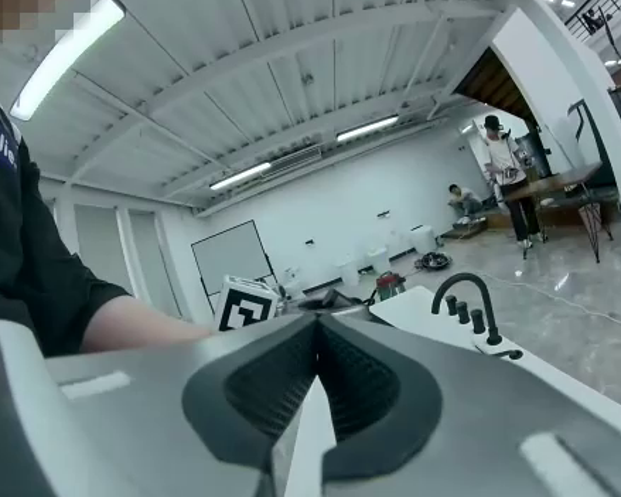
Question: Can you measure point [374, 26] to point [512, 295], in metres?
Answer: Roughly 2.82 metres in a straight line.

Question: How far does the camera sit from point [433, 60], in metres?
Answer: Approximately 2.15 metres.

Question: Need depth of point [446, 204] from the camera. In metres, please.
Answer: Close to 4.35 metres.

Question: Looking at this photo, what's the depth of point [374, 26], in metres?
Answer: The depth is 1.27 metres.

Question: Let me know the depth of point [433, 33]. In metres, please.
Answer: It's roughly 1.42 metres from the lens.

